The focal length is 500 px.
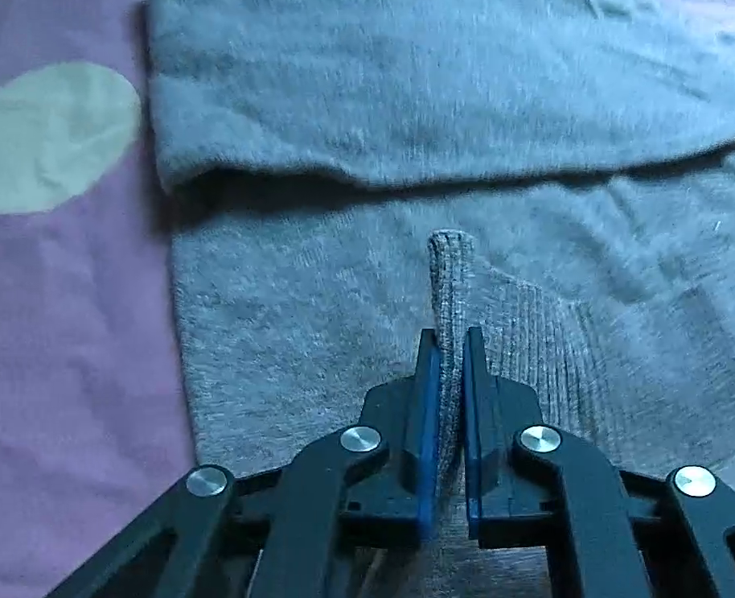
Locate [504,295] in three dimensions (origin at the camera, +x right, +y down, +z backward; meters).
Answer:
(0.045, -0.001, -0.160)

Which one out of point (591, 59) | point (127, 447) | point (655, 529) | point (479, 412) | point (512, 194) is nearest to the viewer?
point (655, 529)

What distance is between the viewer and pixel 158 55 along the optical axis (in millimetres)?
192

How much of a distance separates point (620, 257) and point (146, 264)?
0.176 m

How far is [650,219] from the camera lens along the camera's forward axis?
0.192m

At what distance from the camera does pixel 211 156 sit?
15.8cm

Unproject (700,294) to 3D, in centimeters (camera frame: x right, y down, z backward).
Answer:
(13.7, 0.3, -17.3)

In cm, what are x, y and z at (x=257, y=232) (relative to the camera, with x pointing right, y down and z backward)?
(-3.7, -2.2, -16.4)

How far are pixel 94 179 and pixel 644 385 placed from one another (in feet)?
0.705

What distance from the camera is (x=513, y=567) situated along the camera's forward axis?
0.375 feet

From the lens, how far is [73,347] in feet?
0.457

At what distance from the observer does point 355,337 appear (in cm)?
14.7

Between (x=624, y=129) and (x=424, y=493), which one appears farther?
(x=624, y=129)

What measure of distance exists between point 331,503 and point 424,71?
0.652 feet

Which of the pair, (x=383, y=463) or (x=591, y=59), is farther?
(x=591, y=59)

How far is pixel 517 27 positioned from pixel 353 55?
0.113 metres

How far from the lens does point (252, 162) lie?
161 mm

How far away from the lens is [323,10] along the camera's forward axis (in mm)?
230

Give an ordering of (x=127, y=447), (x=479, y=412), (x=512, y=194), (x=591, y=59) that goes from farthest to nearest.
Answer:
(x=591, y=59), (x=512, y=194), (x=127, y=447), (x=479, y=412)

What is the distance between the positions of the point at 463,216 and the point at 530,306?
0.042m

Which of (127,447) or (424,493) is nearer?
(424,493)

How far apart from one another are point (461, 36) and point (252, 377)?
20.3 cm

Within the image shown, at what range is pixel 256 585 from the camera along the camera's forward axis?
0.178 feet
